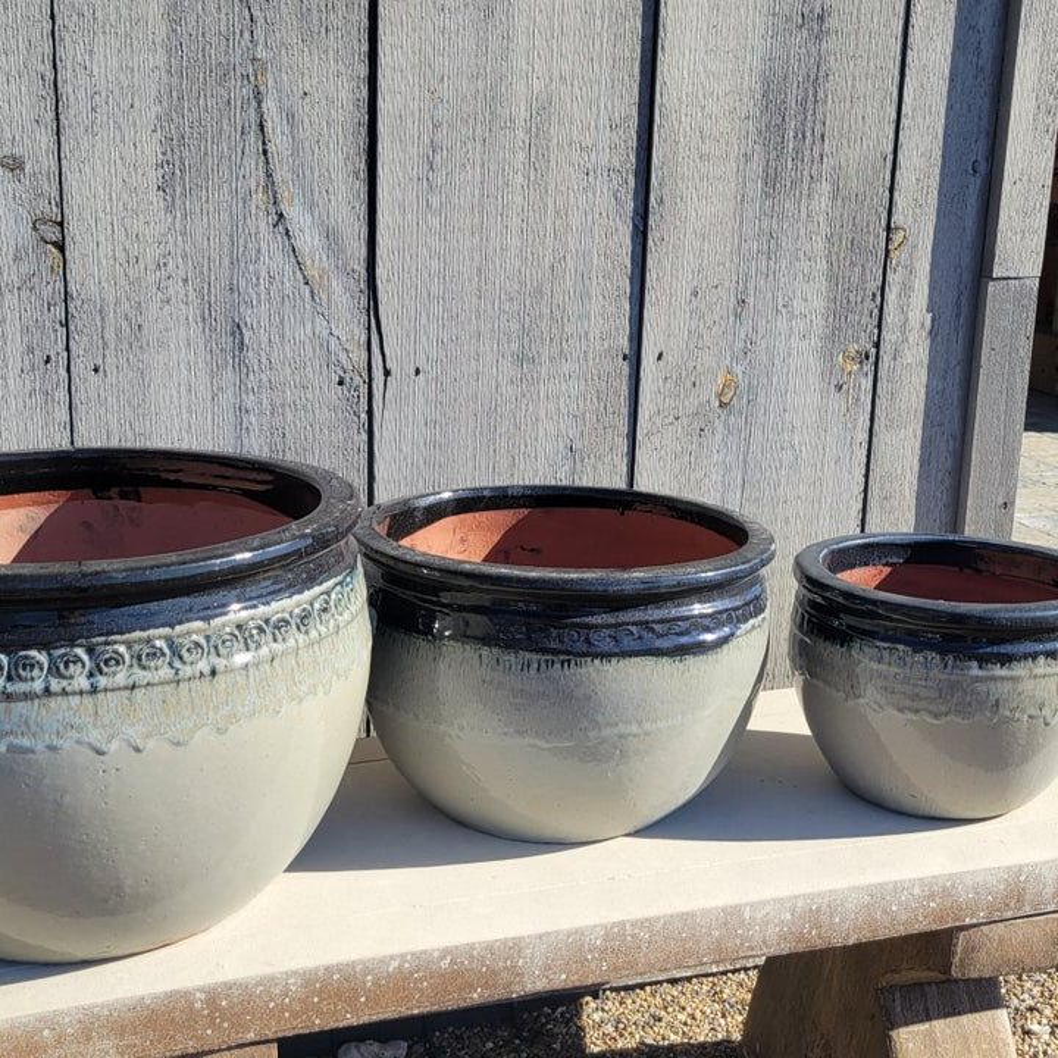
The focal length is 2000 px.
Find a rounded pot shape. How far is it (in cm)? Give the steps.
Position in the image: (562, 651)
Opposite edges: (373, 657), (764, 648)
Size in pixels = sqrt((764 - 373)**2 + (657 - 648)**2) = 391 px
Actual size ~ 31.1 cm
Distance = focal length * actual size / size in pixels = 2000 * 31.1 / 391 = 159.1 cm
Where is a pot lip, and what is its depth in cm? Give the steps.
Position in the image: (569, 576)
Opposite edges: (357, 535), (772, 550)
Size in pixels = sqrt((772 - 357)**2 + (550 - 535)**2) = 415 px
Actual size ~ 32.9 cm
Distance = focal length * actual size / size in pixels = 2000 * 32.9 / 415 = 158.6 cm
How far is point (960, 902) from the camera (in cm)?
165.9
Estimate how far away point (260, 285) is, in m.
1.82
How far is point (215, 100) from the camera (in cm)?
176.2
